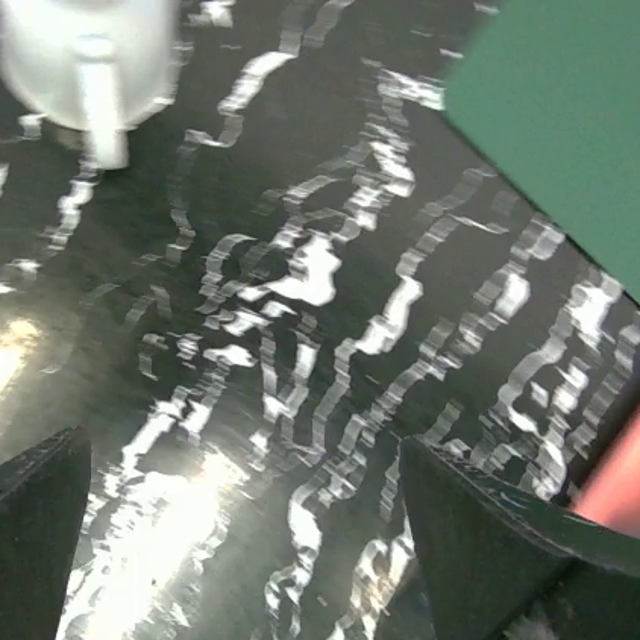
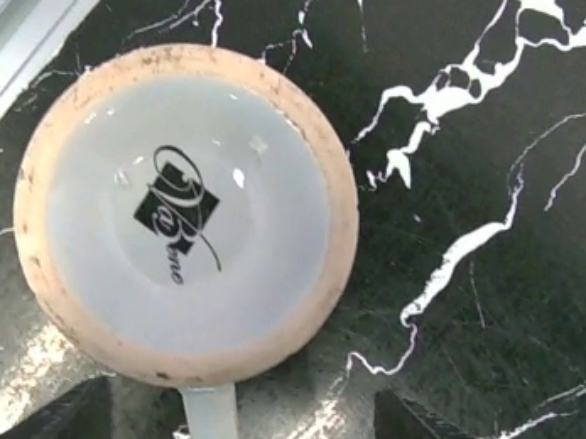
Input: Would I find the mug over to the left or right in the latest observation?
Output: left
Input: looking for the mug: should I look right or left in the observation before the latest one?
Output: left
